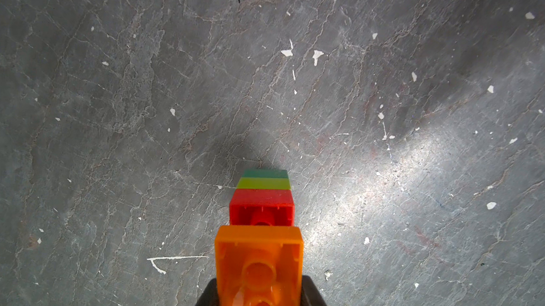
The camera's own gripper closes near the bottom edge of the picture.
Please say distance from gripper finger tip until the orange lego brick seen at (258, 253). 29 millimeters
